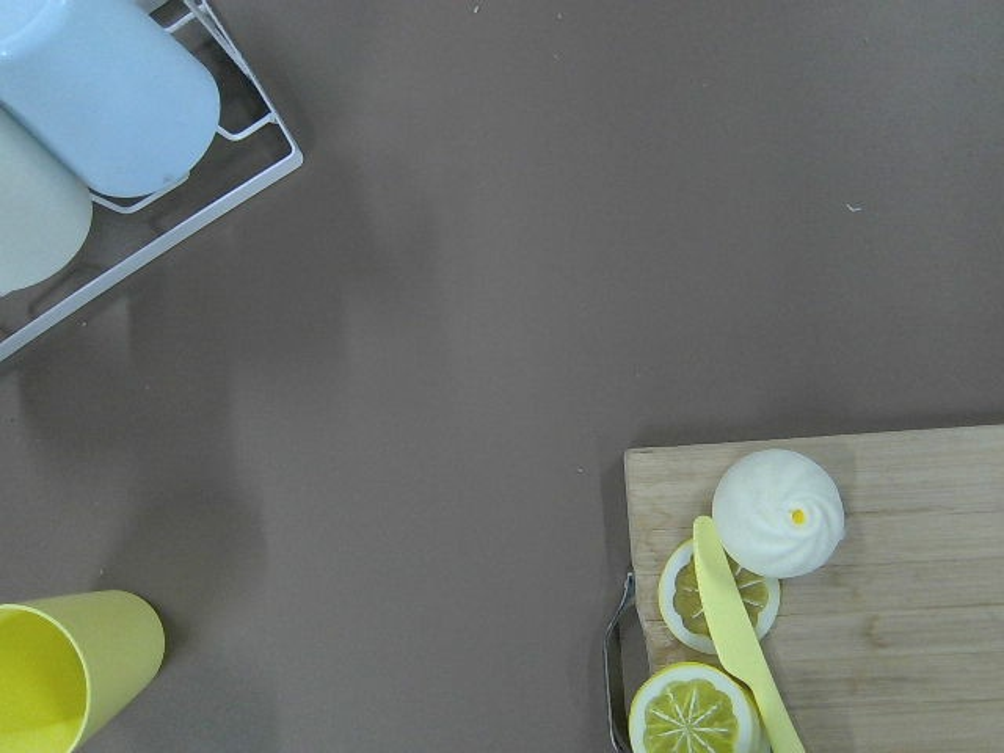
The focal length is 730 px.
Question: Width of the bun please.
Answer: My estimate is 5.6 cm.

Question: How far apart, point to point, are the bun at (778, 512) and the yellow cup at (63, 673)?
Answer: About 36.5 cm apart.

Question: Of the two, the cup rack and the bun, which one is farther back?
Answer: I think the cup rack.

